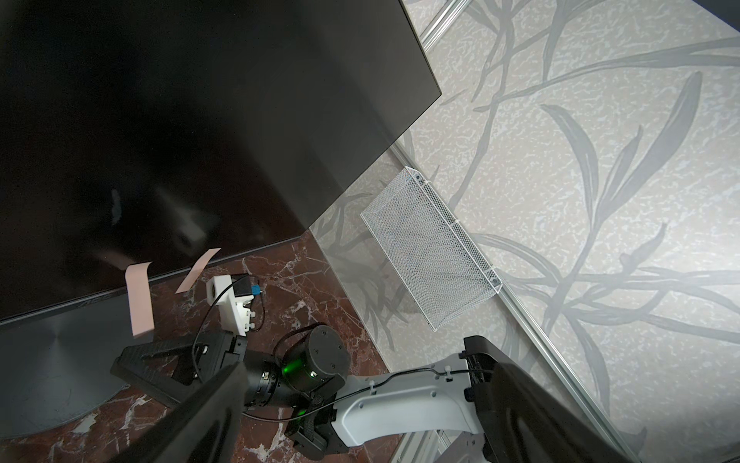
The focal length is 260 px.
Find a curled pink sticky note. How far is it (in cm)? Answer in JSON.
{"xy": [201, 262], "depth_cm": 33.4}
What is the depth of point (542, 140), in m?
0.599
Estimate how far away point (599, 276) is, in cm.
55.8
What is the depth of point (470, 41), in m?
0.665
